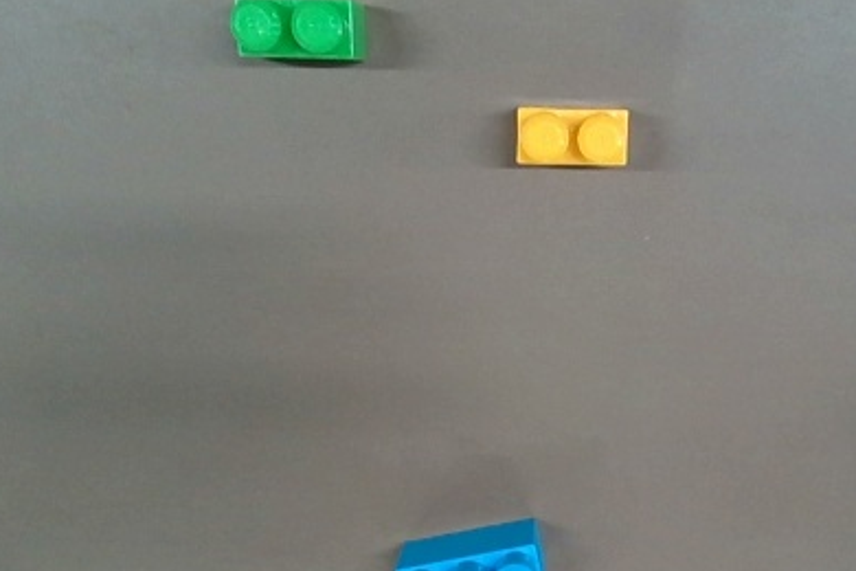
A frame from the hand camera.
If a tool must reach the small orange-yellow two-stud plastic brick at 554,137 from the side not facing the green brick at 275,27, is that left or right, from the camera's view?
right
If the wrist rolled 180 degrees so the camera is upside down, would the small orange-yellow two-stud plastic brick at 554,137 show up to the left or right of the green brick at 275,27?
left
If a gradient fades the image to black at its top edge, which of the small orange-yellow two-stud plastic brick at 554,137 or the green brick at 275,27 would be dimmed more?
the green brick
